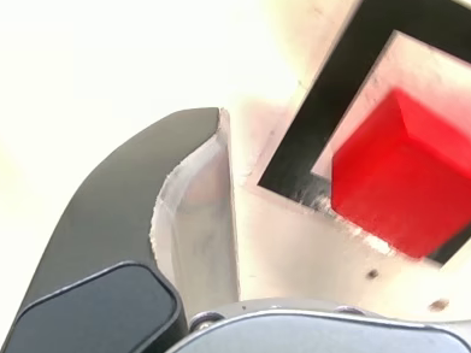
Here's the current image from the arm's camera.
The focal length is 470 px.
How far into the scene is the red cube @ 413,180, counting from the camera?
Somewhere near 0.159 m.
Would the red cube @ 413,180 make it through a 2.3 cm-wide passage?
No.
